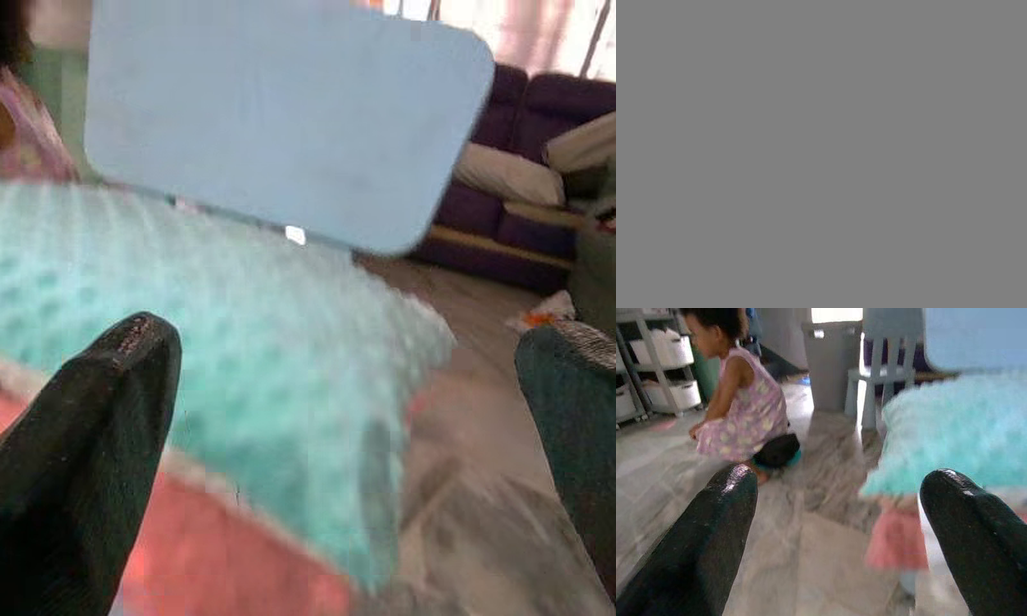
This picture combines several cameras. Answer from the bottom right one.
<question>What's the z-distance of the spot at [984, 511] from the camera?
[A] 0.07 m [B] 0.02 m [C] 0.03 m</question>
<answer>[A]</answer>
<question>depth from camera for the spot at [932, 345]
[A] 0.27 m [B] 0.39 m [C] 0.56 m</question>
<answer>[B]</answer>
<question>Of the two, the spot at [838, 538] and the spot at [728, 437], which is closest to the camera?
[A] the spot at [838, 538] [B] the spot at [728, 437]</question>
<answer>[A]</answer>
